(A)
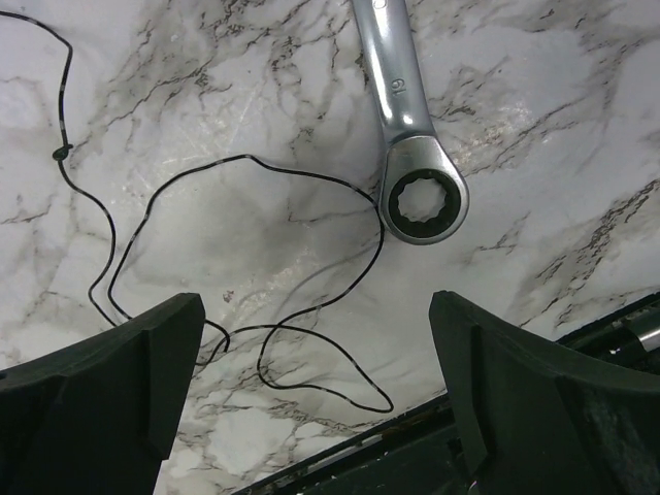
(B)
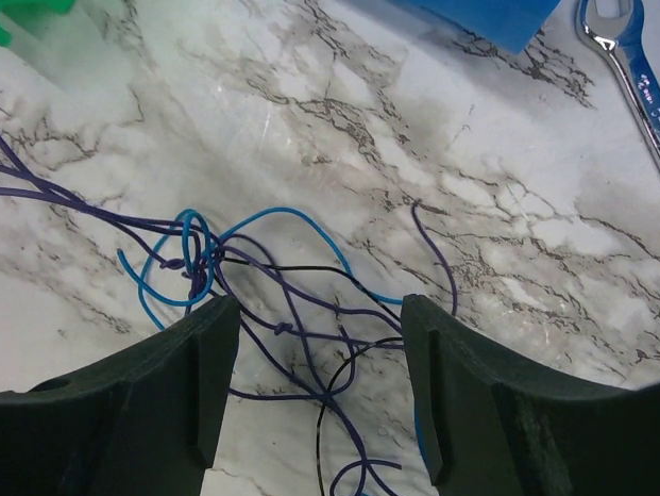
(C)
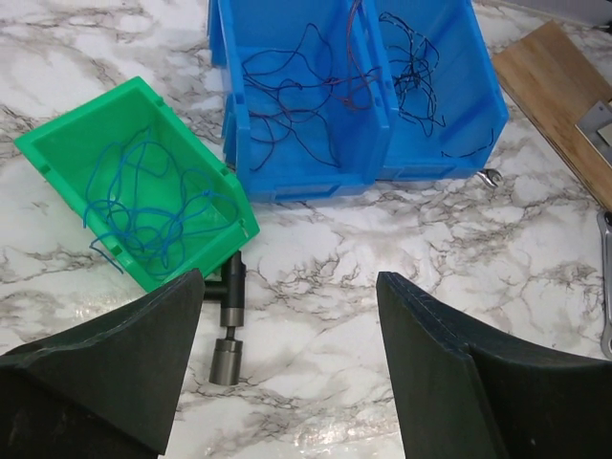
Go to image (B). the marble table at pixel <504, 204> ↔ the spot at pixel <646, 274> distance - 6.5cm
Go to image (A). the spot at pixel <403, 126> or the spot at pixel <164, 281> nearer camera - the spot at pixel <403, 126>
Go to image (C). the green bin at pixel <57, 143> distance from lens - 31.9cm
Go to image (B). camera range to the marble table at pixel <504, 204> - 17.4cm
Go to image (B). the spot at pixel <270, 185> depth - 18.3cm
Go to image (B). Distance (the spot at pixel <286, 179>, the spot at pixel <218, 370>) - 9.0cm
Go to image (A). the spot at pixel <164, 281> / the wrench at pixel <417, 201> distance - 12.5cm
